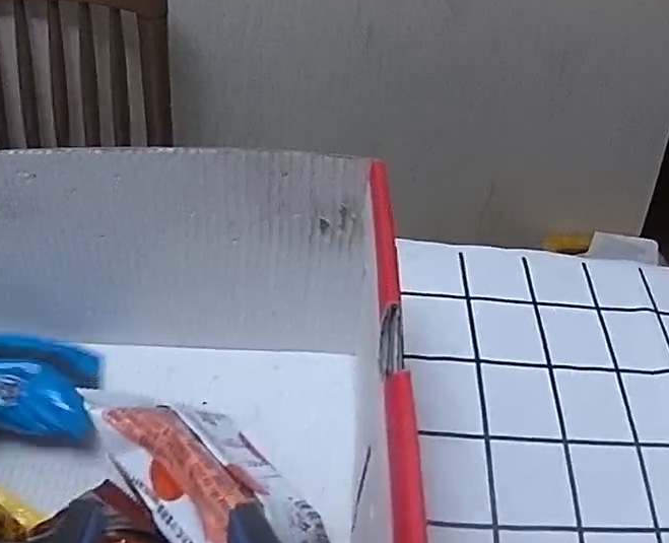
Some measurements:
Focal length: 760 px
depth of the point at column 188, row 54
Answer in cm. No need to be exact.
Maybe 103 centimeters.
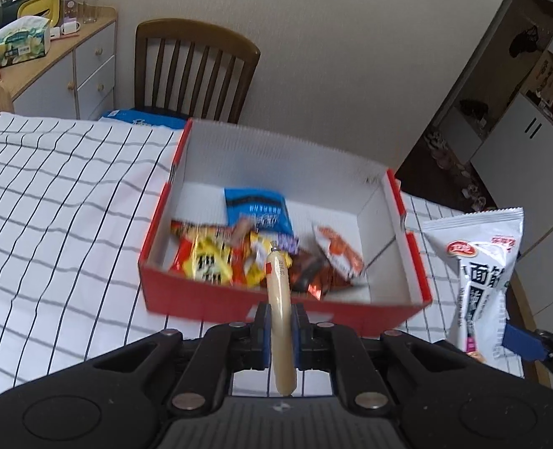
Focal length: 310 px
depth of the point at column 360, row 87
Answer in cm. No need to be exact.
Maybe 107 centimeters.
